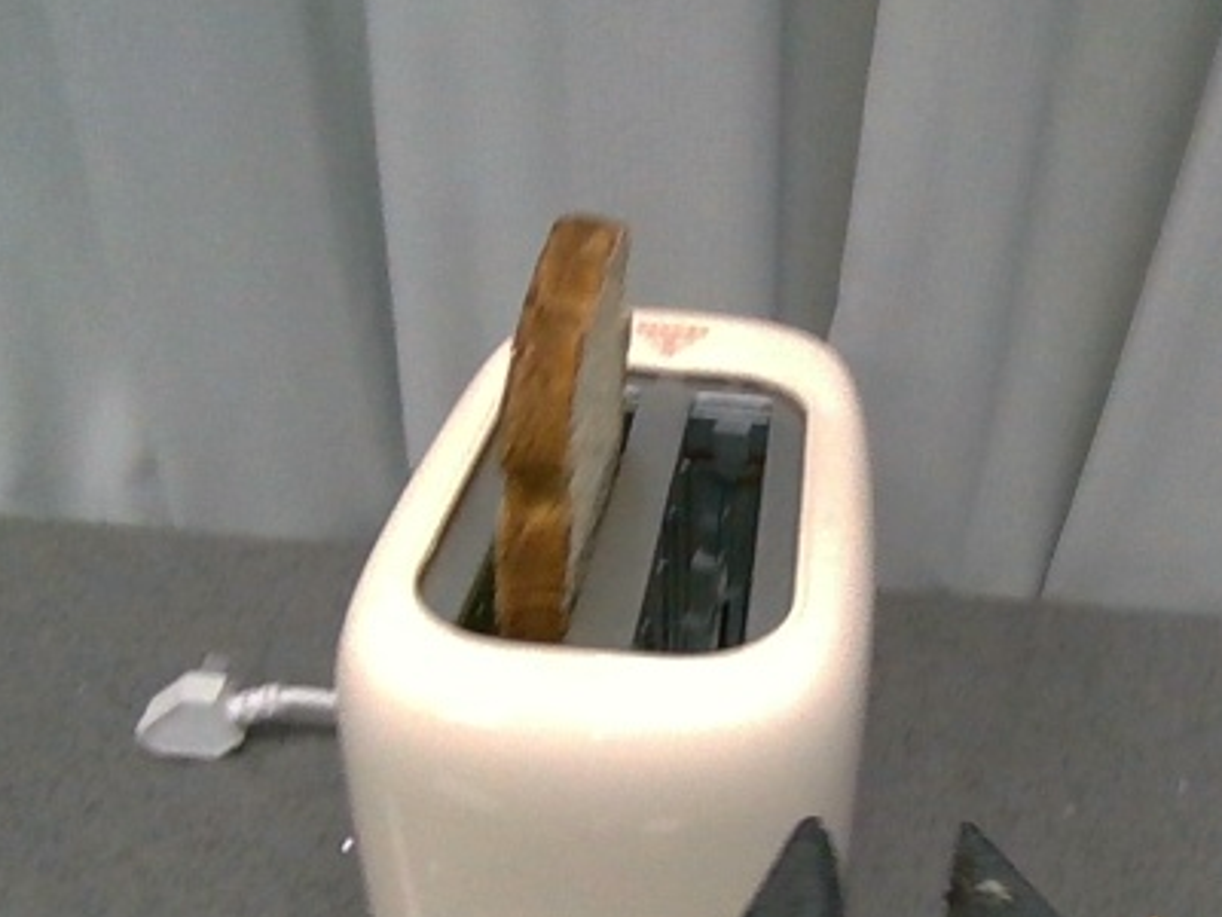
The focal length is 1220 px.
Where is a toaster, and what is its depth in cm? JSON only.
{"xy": [578, 805], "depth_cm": 27.0}
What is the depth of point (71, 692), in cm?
49.8
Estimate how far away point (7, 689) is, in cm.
49.8
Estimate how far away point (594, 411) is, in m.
0.29
